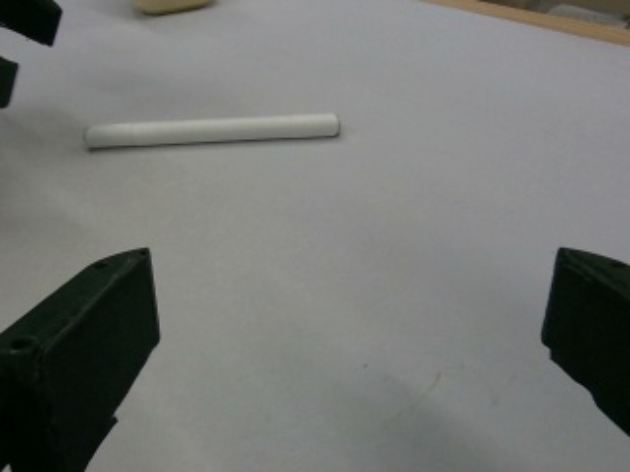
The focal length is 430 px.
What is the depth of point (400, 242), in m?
0.185
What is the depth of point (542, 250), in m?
0.177
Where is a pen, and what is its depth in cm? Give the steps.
Pixel: (213, 128)
Edge pixels: (85, 137), (338, 124)
Size in pixels = √((338 − 85)² + (137 − 124)²) = 253 px
Real size ≈ 14.5 cm
Depth = focal length × real size ÷ size in pixels = 430 × 14.5 ÷ 253 = 24.6 cm
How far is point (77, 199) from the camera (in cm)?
21.6
